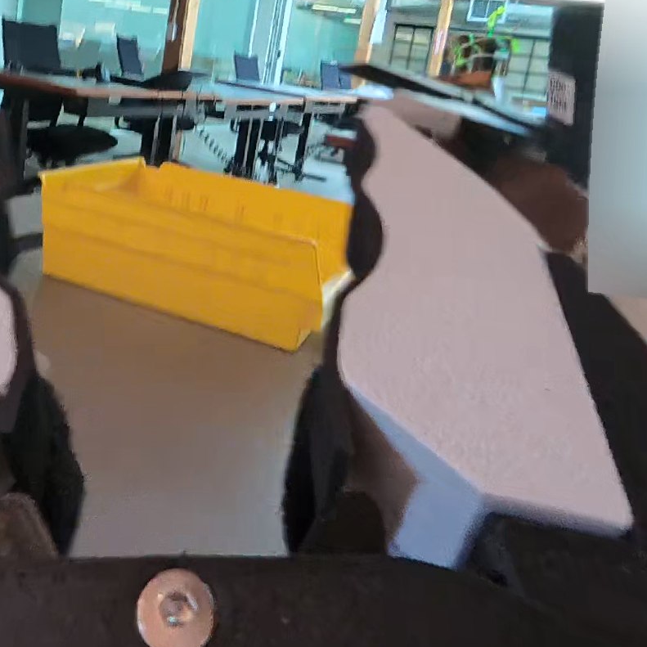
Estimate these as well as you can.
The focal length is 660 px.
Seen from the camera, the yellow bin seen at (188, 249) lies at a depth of 0.575 meters.
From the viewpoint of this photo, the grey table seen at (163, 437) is 0.428 meters away.
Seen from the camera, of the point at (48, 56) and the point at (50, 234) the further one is the point at (48, 56).
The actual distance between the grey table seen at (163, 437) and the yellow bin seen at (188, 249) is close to 0.199 meters.
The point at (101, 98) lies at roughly 2.562 meters from the camera.
